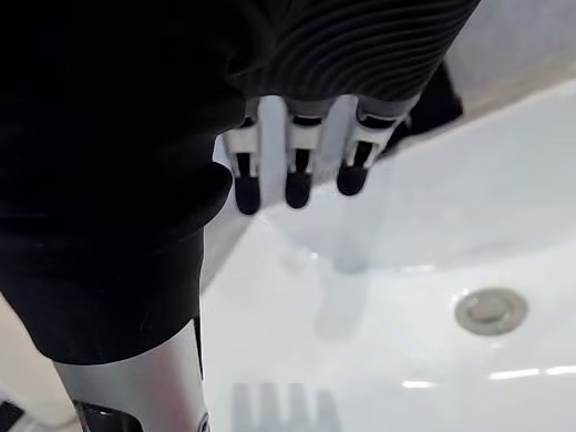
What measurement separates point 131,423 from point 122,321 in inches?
1.07

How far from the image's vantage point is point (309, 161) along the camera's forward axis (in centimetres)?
13.2

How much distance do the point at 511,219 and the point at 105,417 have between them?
0.381 metres

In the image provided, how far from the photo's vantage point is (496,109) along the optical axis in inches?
12.74

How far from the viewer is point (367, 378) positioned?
0.285 m

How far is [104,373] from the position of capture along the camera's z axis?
65 mm

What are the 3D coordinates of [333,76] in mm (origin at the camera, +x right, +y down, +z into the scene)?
(10, -31, 77)

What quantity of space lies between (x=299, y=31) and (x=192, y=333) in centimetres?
6.5

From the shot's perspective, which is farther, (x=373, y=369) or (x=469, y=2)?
(x=373, y=369)

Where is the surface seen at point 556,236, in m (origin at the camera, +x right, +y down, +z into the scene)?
(0.257, 0.020, 0.313)

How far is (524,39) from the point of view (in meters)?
0.356

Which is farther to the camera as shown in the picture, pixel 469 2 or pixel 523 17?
pixel 523 17

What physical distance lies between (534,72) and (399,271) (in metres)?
0.255

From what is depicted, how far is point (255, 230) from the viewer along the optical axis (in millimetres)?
430

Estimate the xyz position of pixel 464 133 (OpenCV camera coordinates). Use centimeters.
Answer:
(17.2, -8.0, 32.7)

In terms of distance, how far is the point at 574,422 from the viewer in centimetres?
16.6

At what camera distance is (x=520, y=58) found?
366 mm

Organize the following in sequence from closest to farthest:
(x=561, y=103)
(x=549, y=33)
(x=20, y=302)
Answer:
1. (x=20, y=302)
2. (x=561, y=103)
3. (x=549, y=33)

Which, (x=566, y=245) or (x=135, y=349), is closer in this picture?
(x=135, y=349)

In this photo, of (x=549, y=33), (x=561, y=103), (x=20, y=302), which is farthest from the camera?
(x=549, y=33)

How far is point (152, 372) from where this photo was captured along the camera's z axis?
68mm

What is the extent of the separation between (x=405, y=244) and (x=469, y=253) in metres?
0.067

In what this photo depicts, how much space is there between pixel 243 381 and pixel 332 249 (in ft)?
0.662
